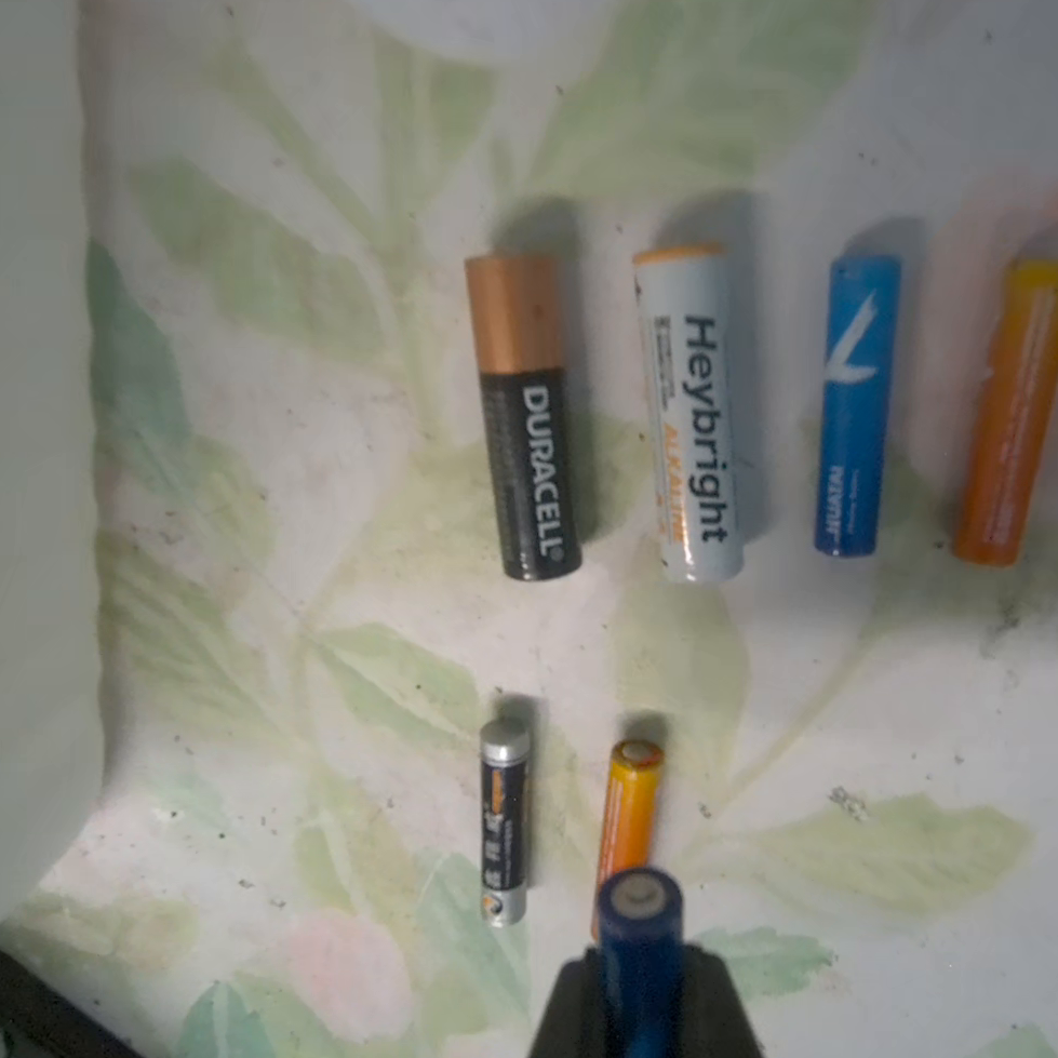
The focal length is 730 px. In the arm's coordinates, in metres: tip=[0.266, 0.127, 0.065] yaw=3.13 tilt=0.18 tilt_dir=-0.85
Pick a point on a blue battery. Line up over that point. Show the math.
Blue battery: at (637, 1021)
Spot straight below the gripper: (651, 772)
Error right in the picture ~ 0.002 m
Error up in the picture ~ 0.005 m (measured parallel to the ground, though from here the point appears below the landing spot)
Picture right, in the arm's axes = (cos(yaw), sin(yaw)) = (cos(3.13), sin(3.13)) = (-1.000, 0.012)
Picture up, in the arm's axes = (-sin(yaw), cos(yaw)) = (-0.012, -1.000)
Move = error right * picture right + error up * picture up = 0.002 * (-1.000, 0.012) + 0.005 * (-0.012, -1.000) = (-0.002, -0.005) m
New position = tip + move = (0.266, 0.127) + (-0.002, -0.005) = (0.264, 0.122) m
Distance to move = sqrt((-0.002)**2 + (-0.005)**2) = 0.005 m
Lined up before moving (within 0.02 m)? 0.005 < 0.02, so yes
